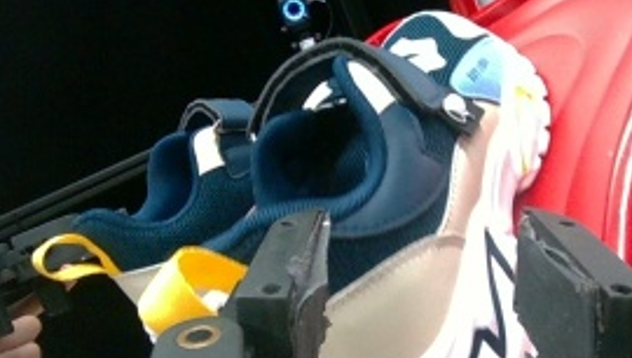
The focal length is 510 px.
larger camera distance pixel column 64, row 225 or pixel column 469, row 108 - pixel column 64, row 225
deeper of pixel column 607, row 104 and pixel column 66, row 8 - pixel column 66, row 8
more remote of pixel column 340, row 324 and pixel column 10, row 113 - pixel column 10, row 113
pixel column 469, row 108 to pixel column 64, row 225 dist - 24 centimetres
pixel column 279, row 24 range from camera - 140 centimetres
